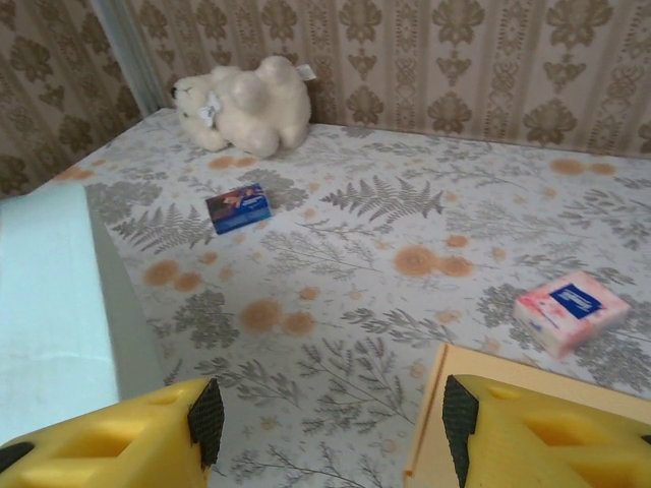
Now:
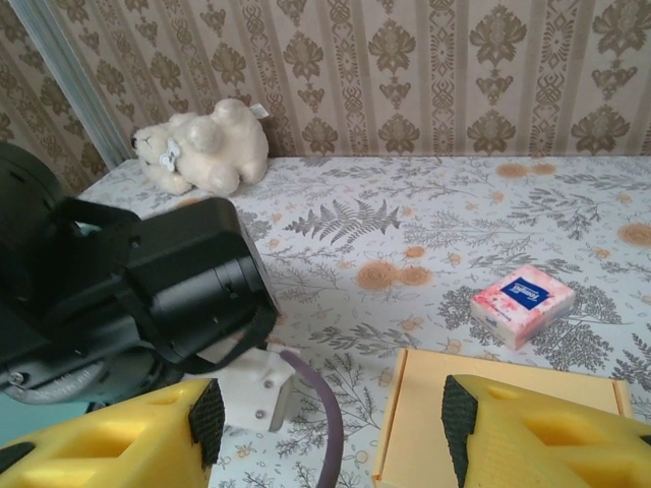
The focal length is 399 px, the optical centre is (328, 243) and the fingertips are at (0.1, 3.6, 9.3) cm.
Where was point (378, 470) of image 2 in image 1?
[411, 465]
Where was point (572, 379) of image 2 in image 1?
[613, 397]
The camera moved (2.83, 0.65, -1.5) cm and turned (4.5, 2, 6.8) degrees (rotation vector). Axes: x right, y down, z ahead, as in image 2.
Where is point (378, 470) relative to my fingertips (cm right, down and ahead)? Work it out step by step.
Same point in image 1: (411, 465)
Lens distortion: small
Without the rotation = (411, 465) rotated by (-4.5, -2, -6.8) degrees = (429, 495)
Shift in x = 429 − 378 = 51 px
Pixels from centre = 429 − 328 = 101 px
Depth = (focal length × move right − pixels from centre × move ahead) / shift = (399 × 2.83 − 101 × (-1.5)) / 51 = (1129.17 − (-151.5)) / 51 = 1280.67 / 51 = 25.1 cm
Right of the camera = (x − centre x) × depth / focal length = (378 − 328) × 25.1 / 399 = 3.1 cm
Down from the camera = (y − centre y) × depth / focal length = (470 − 243) × 25.1 / 399 = 14.3 cm
Offset = (right, down, depth) − fingertips = (3.1, 14.3, 25.1) − (0.1, 3.6, 9.3) = (3.0, 10.7, 15.8) cm
Would closing now pinch that exact spot? no
